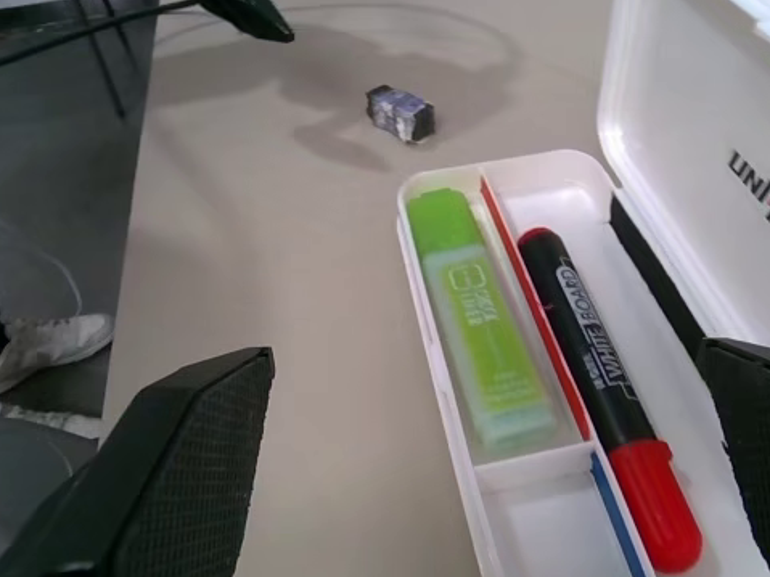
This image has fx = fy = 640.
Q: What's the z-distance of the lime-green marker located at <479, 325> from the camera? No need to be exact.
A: approximately 0.21 metres
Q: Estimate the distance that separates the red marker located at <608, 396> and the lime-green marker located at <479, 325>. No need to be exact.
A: approximately 0.05 metres
